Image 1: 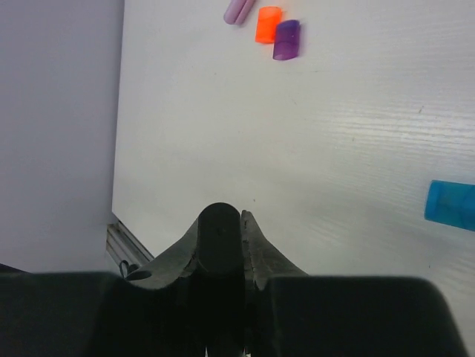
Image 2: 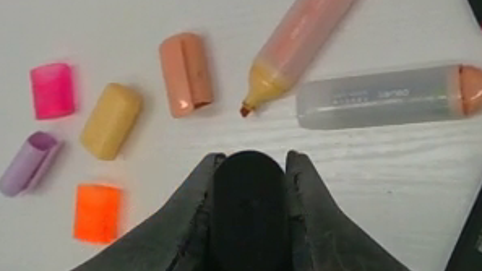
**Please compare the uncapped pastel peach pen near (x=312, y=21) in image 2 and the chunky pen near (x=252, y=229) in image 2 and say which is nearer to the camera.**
the chunky pen

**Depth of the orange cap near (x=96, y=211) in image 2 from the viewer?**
Somewhere near 36.1 centimeters.

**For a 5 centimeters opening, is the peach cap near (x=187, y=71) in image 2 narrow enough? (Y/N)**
Y

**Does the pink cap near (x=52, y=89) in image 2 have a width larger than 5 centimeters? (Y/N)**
N

